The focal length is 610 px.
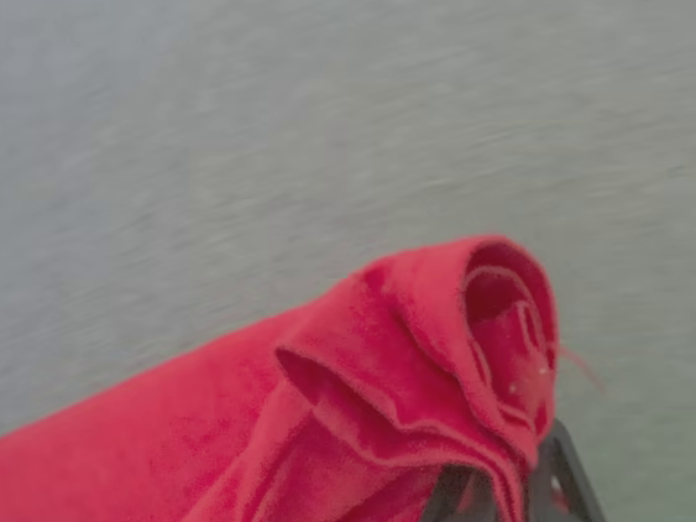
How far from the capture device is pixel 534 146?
195mm

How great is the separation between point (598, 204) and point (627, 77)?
4.6 cm

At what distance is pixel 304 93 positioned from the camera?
0.738ft

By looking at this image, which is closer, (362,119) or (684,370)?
(684,370)

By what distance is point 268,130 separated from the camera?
0.740ft

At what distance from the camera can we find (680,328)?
0.157m

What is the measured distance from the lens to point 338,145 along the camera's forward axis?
8.45 inches

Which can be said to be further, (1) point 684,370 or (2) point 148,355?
(2) point 148,355

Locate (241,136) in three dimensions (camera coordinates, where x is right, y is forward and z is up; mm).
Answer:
(-33, 228, 40)

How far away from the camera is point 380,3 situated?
23.1 centimetres

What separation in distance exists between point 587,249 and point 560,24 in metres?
0.080

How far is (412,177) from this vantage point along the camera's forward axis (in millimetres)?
201

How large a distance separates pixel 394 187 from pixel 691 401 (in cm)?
11.1

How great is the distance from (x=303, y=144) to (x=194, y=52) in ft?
0.190

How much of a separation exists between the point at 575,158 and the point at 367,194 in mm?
66

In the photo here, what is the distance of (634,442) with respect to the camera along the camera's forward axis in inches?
5.81

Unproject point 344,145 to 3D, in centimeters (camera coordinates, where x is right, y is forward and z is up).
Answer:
(0.0, 21.4, 3.7)

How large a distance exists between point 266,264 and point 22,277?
8.3 centimetres

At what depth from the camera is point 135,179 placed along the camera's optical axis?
0.236 metres

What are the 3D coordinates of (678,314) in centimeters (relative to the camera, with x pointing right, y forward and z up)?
(9.3, 16.0, -1.3)
